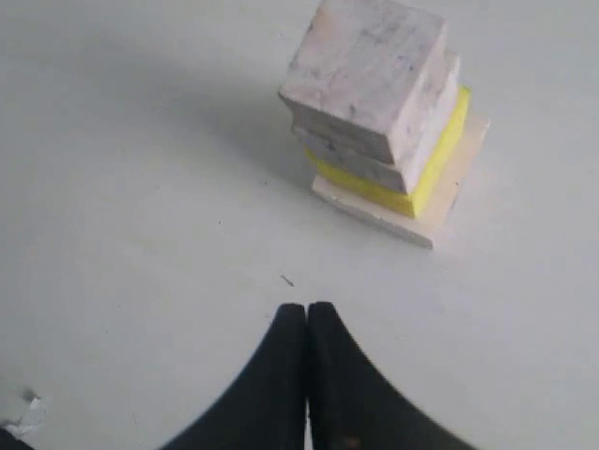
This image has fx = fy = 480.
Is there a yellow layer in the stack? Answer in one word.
Yes
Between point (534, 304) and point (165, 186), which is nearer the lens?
point (534, 304)
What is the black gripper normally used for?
It is used to grasp and move objects.
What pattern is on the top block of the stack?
Marble-like grey veins and blotches
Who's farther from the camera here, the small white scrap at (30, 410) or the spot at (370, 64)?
the small white scrap
